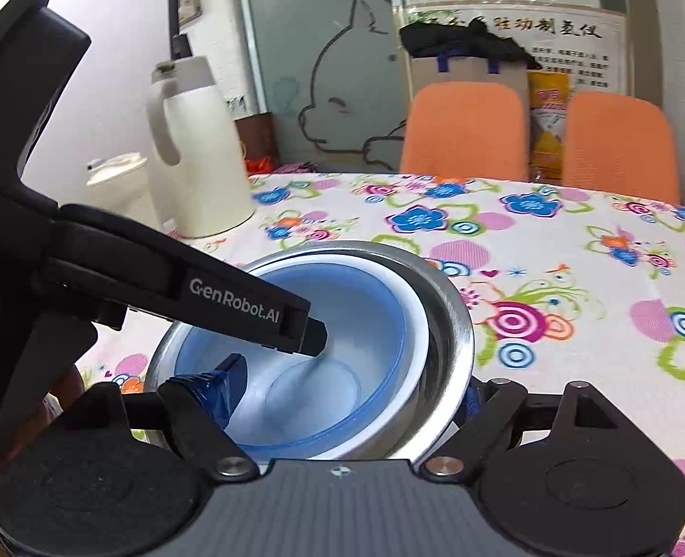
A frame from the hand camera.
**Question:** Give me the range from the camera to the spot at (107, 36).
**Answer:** 0.480 m

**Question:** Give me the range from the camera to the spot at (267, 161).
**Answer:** 1.633 m

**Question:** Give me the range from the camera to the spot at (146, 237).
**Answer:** 0.073 m

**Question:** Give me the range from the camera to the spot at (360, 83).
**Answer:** 1.484 m

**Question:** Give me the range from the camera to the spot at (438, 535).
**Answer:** 0.040 m

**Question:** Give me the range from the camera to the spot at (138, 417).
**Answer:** 0.079 m

